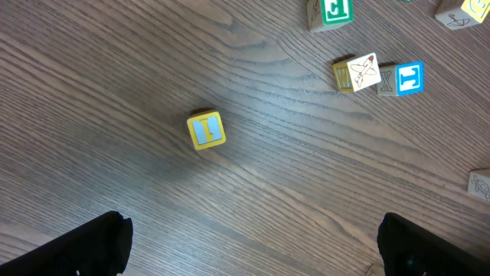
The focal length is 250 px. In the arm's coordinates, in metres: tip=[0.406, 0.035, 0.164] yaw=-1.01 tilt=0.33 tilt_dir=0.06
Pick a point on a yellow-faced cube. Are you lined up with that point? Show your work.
Yellow-faced cube: pixel (204, 125)
Spot straight below the gripper: (219, 144)
Gap right in the image ≈ -0.013 m
Gap up in the image ≈ 0.024 m
Image right, in the arm's axes = (cos(yaw), sin(yaw)) = (cos(-1.01), sin(-1.01)) = (0.532, -0.847)
Image up, in the arm's axes = (-sin(yaw), cos(yaw)) = (0.847, 0.532)
Move = gap right * image right + gap up * image up = -0.013 * (0.532, -0.847) + 0.024 * (0.847, 0.532) = (0.013, 0.024) m
Target = tip + move = (0.406, 0.035) + (0.013, 0.024) = (0.419, 0.059) m
Distance to move = sqrt(0.013^2 + 0.024^2) = 0.027 m
Lined up (within 0.02 m)? 0.027 >= 0.02, so no
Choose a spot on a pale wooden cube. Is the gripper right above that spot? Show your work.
Pale wooden cube: pixel (478, 182)
Spot straight below the gripper: (219, 144)
Gap right in the image ≈ 0.317 m
Gap up in the image ≈ -0.052 m
Image right, in the arm's axes = (cos(yaw), sin(yaw)) = (cos(-1.01), sin(-1.01)) = (0.532, -0.847)
Image up, in the arm's axes = (-sin(yaw), cos(yaw)) = (0.847, 0.532)
Move = gap right * image right + gap up * image up = 0.317 * (0.532, -0.847) + (-0.052) * (0.847, 0.532) = (0.125, -0.296) m
Target = tip + move = (0.406, 0.035) + (0.125, -0.296) = (0.531, -0.261) m
Distance to move = sqrt(0.125^2 + (-0.296)^2) = 0.321 m
Lined up (within 0.02 m)? 0.321 >= 0.02, so no
